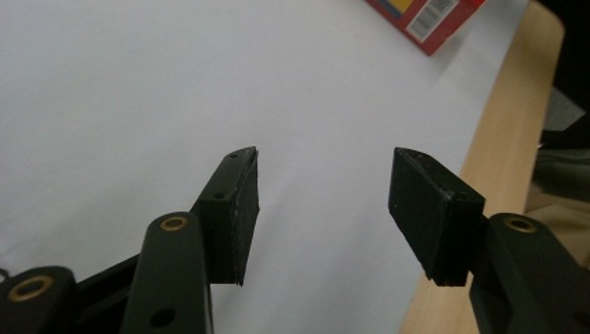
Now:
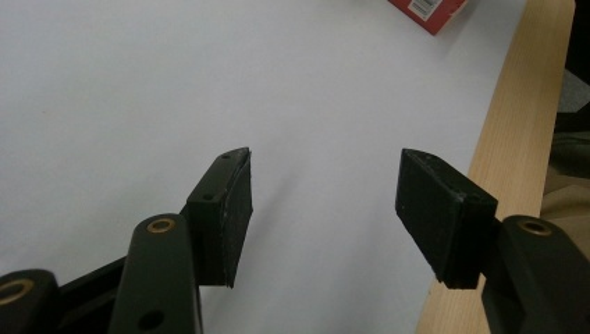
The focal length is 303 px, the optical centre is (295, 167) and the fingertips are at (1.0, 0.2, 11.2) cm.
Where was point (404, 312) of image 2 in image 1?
[388, 317]
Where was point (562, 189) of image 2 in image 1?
[545, 208]
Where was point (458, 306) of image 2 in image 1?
[438, 314]
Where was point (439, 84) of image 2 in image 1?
[431, 104]
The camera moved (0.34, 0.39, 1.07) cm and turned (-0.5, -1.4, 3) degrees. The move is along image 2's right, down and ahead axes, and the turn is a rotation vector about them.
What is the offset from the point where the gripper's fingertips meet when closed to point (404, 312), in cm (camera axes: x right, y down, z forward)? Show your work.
Match in image 1: (388, 317)
Lens distortion: small
Corrected for the turn = (388, 317) rotated by (0.5, 1.4, -3) degrees = (403, 310)
Shift in y = 310 − 312 = -2 px, too small to triangulate
Depth by eye ≈ 15.7 cm
Right of the camera = (x − centre x) × depth ÷ focal length = (404 − 295) × 15.7 ÷ 303 = 5.6 cm
Down from the camera = (y − centre y) × depth ÷ focal length = (312 − 167) × 15.7 ÷ 303 = 7.5 cm
From the fingertips = (right, down, depth) − fingertips = (5.6, 7.5, 15.7) − (1.0, 0.2, 11.2) = (4.6, 7.3, 4.5) cm
Is that point where the fingertips would close? no
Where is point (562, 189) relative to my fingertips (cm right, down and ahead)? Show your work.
Match in image 1: (545, 208)
Lens distortion: small
Corrected for the turn = (545, 208) rotated by (0.5, 1.4, -3) degrees = (559, 193)
Shift in y = 193 − 189 = 4 px, too small to triangulate
Depth by eye ≈ 24.8 cm
Right of the camera ≈ 22.2 cm
Down from the camera ≈ 1.9 cm
From the fingertips = (right, down, depth) − fingertips = (22.2, 1.9, 24.8) − (1.0, 0.2, 11.2) = (21.2, 1.7, 13.6) cm
Is that point where the fingertips would close? no
